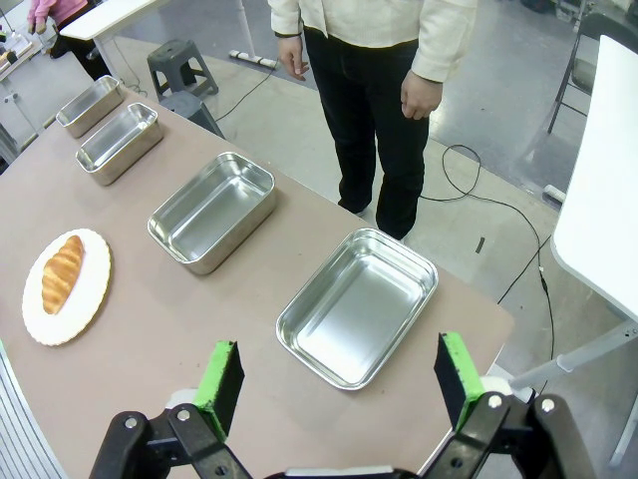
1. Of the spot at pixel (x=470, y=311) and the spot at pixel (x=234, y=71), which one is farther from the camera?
That's the spot at pixel (x=234, y=71).
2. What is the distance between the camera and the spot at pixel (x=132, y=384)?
The spot at pixel (x=132, y=384) sits about 43 centimeters away.
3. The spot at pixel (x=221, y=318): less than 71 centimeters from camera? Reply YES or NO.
YES
